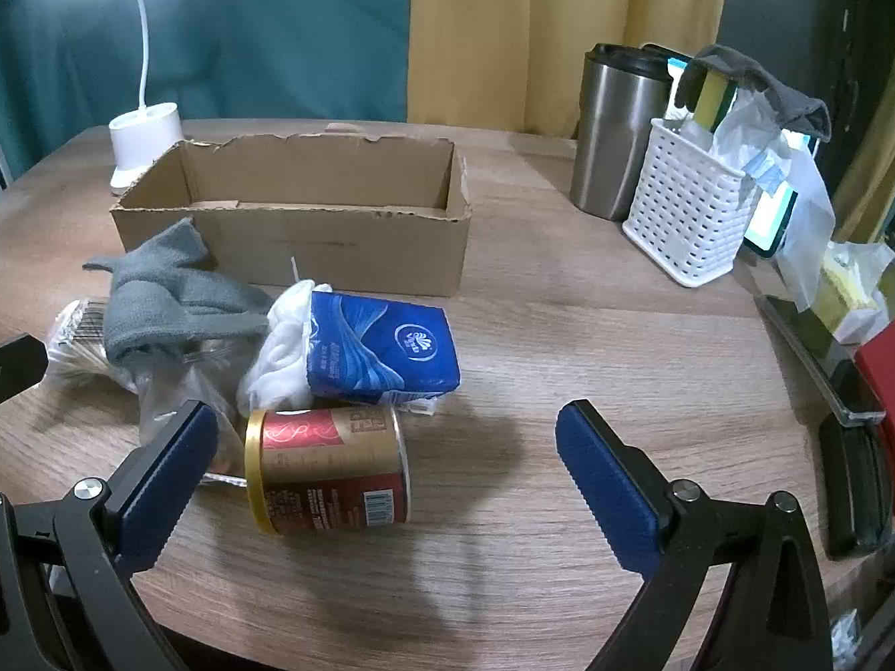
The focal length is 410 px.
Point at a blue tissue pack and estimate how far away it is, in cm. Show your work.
Pixel: (381, 348)
Edge pixels: (307, 343), (457, 357)
Apparent size = sqrt((457 - 307)^2 + (357 - 343)^2) = 151 px
Real size: about 7.1 cm
Distance = focal length * real size / apparent size = 410 * 7.1 / 151 = 19.3 cm
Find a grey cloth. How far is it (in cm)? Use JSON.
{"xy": [171, 299], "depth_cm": 20.1}
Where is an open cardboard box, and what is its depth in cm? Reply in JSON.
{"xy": [298, 219], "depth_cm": 24.0}
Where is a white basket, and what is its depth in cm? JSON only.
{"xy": [690, 199], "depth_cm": 26.0}
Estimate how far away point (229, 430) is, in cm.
16.9
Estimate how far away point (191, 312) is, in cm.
20.8
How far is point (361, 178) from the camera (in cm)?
34.7
